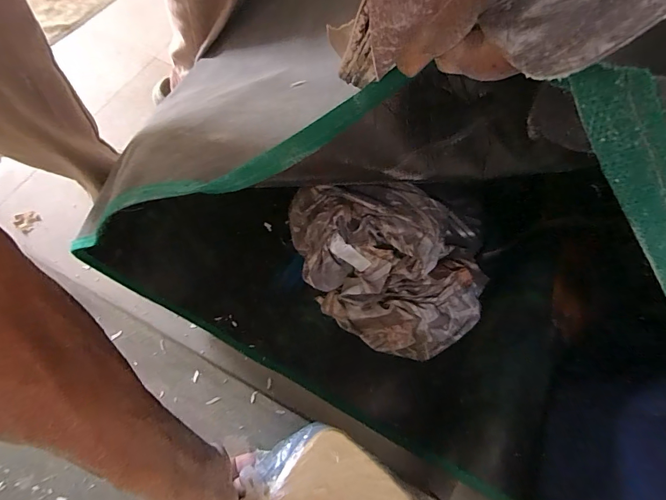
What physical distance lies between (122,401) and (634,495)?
433mm

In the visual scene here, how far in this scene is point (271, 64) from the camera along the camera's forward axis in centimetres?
39.7

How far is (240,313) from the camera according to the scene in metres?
0.581

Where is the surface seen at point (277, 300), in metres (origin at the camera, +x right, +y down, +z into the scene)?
(-0.087, 0.078, 0.603)

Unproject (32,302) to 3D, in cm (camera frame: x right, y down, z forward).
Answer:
(-16.4, 2.8, 21.4)

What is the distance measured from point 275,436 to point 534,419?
307 millimetres

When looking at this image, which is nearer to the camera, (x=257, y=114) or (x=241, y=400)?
(x=257, y=114)

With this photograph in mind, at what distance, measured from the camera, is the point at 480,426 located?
0.483 m

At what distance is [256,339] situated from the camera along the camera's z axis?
57.3 centimetres

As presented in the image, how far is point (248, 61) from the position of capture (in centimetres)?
43.2

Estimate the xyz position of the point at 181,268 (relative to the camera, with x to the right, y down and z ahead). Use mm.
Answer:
(-225, 27, 575)

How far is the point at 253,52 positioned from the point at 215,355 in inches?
16.23

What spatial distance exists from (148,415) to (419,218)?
0.353 m

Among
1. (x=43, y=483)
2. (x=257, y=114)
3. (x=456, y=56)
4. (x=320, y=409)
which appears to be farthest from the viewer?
(x=320, y=409)

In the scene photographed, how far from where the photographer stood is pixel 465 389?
51.8cm

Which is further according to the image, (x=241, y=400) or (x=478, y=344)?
(x=478, y=344)

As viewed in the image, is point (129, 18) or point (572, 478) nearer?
point (572, 478)

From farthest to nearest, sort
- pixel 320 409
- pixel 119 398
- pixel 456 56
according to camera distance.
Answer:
pixel 320 409, pixel 119 398, pixel 456 56

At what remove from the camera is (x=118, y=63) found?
0.749 m

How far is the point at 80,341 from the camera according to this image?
235mm

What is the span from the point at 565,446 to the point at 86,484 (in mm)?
521

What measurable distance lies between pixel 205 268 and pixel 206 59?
11.63 inches

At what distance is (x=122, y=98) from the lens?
0.733 metres
